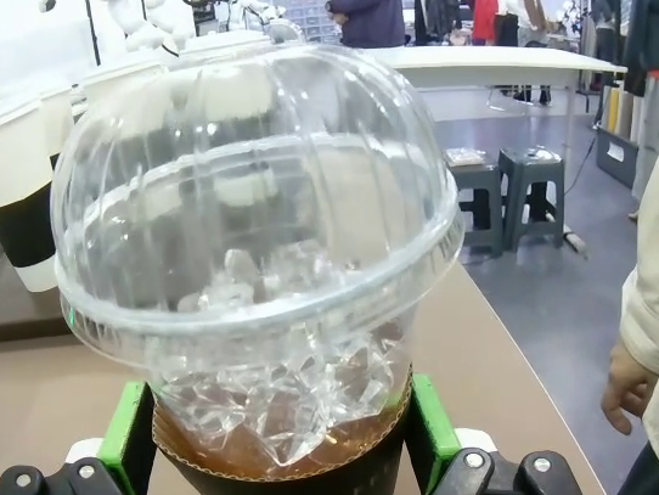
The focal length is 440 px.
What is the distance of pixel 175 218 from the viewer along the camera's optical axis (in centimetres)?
8.2

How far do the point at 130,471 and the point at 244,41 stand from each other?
1.224ft

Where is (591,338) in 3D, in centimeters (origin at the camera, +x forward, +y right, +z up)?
(134.7, 92.6, -32.0)

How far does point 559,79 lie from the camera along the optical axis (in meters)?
1.517

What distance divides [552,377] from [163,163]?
4.717 ft

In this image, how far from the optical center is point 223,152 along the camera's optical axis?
8.4 centimetres

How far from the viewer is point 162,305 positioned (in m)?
0.080

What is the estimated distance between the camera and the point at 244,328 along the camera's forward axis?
7.8cm

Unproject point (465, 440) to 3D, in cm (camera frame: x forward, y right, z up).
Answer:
(9.6, 3.3, -4.6)

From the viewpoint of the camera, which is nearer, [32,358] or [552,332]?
[32,358]

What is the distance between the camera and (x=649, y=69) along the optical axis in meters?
1.711

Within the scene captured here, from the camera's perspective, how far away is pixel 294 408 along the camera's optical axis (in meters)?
0.090

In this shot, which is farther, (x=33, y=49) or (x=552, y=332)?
(x=33, y=49)

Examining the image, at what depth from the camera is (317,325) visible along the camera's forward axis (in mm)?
83

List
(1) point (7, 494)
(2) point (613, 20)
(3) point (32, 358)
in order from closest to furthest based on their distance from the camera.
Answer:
(1) point (7, 494)
(3) point (32, 358)
(2) point (613, 20)

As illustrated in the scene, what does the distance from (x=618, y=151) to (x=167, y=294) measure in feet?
10.012

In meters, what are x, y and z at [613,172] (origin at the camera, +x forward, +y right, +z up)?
(2.473, 1.878, 0.500)

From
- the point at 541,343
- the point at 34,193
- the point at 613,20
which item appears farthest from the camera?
the point at 613,20

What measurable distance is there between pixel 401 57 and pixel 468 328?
154.7cm

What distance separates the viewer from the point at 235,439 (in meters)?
0.089

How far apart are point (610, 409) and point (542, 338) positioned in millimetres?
1161

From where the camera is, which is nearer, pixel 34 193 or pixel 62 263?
pixel 62 263

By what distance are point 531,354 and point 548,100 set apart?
409.1cm
